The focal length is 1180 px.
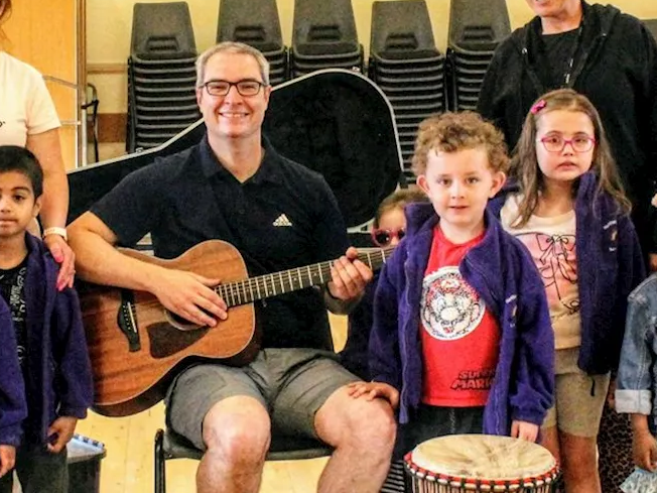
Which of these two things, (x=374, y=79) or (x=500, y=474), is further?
(x=374, y=79)

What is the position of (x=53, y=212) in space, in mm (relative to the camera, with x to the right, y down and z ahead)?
(-650, -81, 2794)

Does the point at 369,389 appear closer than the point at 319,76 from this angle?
Yes

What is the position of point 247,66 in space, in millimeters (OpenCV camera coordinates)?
(-194, -432, 2822)

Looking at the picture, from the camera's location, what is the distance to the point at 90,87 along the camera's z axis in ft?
26.2

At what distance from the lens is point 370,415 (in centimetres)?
261

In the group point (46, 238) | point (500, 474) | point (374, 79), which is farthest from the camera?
point (374, 79)

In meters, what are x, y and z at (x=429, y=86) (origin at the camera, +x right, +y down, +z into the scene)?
(0.64, -1.02, 7.47)

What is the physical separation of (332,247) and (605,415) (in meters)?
0.80

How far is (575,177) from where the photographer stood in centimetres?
276

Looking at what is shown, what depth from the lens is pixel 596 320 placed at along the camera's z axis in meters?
2.70

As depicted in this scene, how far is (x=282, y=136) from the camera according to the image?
4.58 m

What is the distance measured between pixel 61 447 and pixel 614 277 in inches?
51.7

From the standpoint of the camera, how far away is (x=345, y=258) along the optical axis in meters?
2.77

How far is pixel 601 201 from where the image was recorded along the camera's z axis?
8.86ft

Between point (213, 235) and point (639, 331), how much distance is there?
1.03m

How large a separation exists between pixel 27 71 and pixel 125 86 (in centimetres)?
534

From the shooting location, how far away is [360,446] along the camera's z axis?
260cm

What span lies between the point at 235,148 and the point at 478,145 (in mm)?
628

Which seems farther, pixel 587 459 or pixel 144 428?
pixel 144 428

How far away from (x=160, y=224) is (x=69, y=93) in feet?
15.9

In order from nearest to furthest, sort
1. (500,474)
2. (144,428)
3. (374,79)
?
(500,474) → (144,428) → (374,79)

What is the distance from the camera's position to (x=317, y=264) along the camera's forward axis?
110 inches
